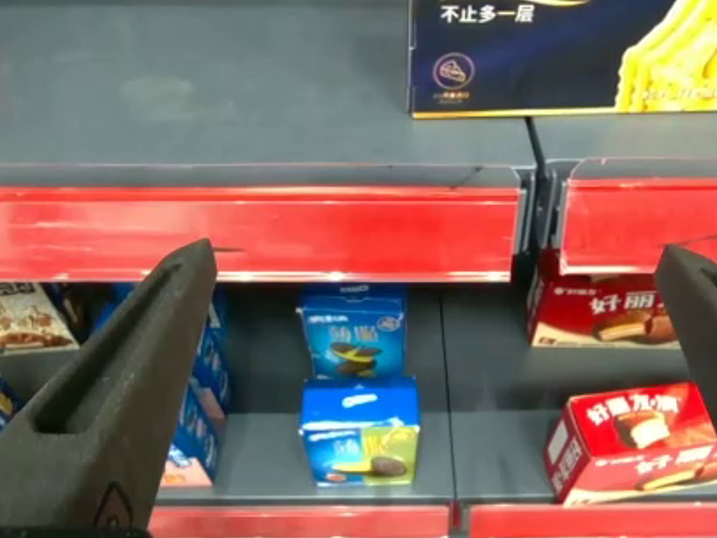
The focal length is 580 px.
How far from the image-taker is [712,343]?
10.0 cm

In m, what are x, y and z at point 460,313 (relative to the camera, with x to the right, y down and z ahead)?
(0.121, 0.052, 0.668)

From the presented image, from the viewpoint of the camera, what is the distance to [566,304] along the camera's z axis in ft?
1.93

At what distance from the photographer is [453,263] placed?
9.73 inches

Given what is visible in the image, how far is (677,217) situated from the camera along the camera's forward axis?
9.11 inches

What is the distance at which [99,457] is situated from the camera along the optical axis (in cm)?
7.8

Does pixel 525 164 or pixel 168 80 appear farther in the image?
pixel 168 80

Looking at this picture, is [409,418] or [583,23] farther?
[409,418]

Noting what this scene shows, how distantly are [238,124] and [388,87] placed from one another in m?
0.07

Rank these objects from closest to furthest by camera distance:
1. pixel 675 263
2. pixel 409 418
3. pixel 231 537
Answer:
pixel 675 263 → pixel 409 418 → pixel 231 537

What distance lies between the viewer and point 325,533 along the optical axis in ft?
1.83

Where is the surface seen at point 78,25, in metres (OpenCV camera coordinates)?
(-0.150, -0.131, 0.322)

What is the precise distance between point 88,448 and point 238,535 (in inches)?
21.43

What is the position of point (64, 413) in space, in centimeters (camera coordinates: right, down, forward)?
(-4.2, 2.1, 8.5)

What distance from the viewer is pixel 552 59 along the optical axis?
0.23m

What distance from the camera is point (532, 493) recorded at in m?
0.54

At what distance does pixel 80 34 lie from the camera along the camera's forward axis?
315mm

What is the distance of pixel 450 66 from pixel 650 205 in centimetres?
10.1

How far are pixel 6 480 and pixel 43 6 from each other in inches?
13.45

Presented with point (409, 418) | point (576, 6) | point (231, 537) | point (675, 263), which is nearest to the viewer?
point (675, 263)

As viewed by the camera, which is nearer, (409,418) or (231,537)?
(409,418)

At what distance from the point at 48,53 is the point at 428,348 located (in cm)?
45.9

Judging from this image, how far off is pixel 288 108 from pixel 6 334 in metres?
0.54
